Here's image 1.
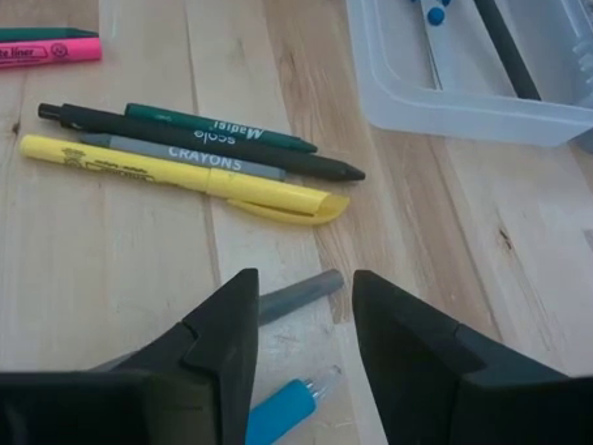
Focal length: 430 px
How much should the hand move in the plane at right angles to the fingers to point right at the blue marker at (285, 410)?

Left: 0.4 cm, down: 6.1 cm

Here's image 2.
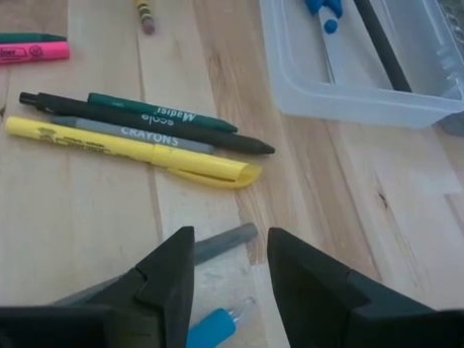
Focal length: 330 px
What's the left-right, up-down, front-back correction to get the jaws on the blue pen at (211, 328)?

Left: 0.6 cm, down: 5.8 cm, forward: 2.0 cm

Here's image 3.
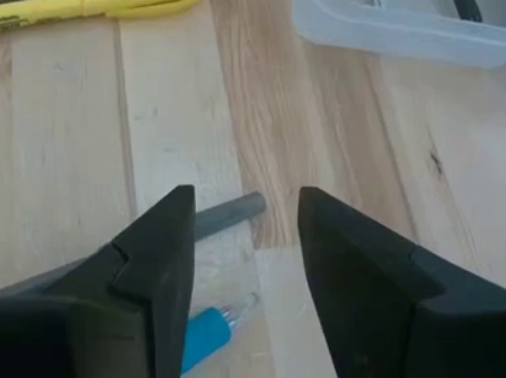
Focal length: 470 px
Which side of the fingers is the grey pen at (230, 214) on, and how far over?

Left: 0.1 cm

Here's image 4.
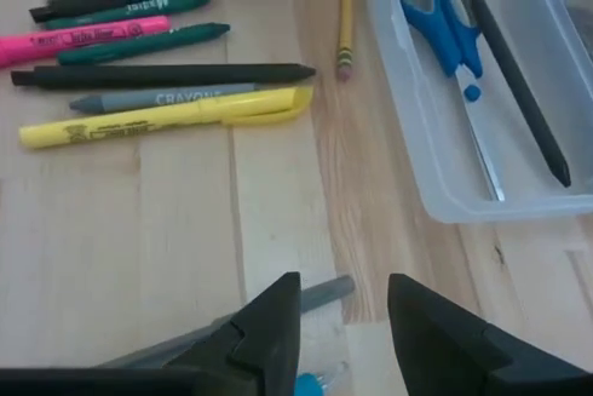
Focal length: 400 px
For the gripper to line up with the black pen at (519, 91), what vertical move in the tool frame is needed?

Up: 4.5 cm

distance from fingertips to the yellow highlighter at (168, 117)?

Around 12.7 cm

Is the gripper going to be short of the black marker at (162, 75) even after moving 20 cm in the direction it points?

No

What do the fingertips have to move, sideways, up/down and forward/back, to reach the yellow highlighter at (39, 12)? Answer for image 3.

Left: 7.8 cm, up: 3.3 cm, forward: 9.4 cm

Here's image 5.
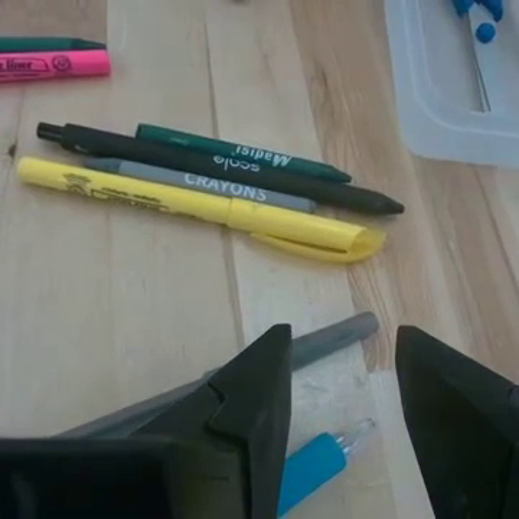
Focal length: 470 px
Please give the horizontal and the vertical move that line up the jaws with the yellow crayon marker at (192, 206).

Left: 5.2 cm, up: 1.4 cm

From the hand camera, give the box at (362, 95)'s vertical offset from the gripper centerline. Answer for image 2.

Up: 3.7 cm

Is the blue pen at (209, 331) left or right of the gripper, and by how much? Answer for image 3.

Left: 0.9 cm

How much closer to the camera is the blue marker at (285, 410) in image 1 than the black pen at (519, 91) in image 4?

10.8 cm

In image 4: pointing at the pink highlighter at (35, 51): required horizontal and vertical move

Left: 13.6 cm, up: 6.6 cm

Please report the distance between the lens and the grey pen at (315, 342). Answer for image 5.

Around 17.0 cm

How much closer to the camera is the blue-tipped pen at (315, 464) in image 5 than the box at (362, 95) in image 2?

4.1 cm

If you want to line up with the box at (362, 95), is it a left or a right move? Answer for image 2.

Right

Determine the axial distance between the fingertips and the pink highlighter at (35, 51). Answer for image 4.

Around 9.8 cm

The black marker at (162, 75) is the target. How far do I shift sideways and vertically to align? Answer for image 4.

Left: 8.4 cm, up: 5.5 cm

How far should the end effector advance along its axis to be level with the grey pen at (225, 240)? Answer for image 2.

Around 5.5 cm

